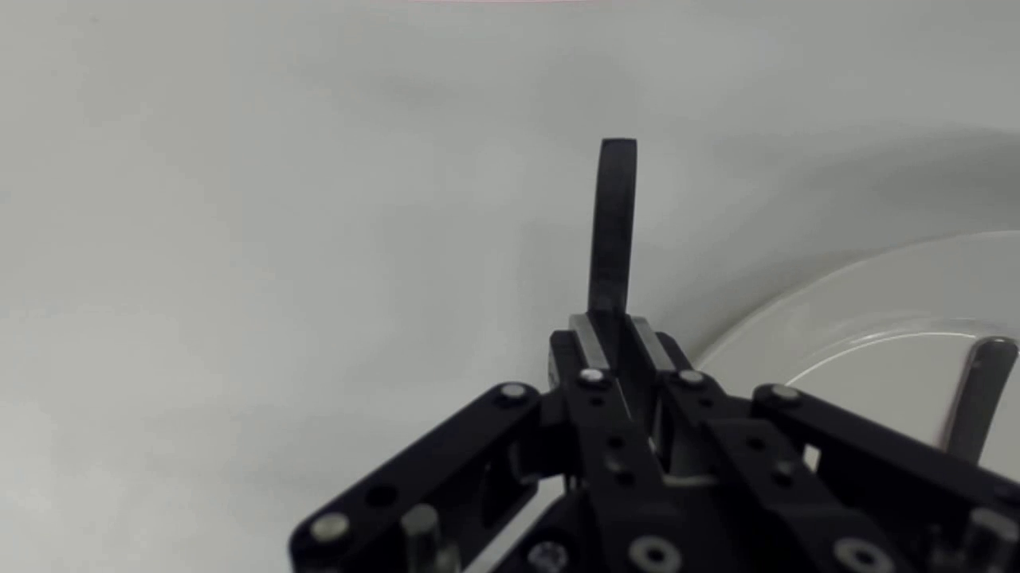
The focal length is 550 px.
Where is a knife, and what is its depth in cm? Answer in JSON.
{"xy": [614, 223], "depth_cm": 16.4}
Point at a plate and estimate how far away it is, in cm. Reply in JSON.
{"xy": [829, 359], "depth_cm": 23.2}
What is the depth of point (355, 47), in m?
0.193
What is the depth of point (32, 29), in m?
0.192
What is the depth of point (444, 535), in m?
0.094
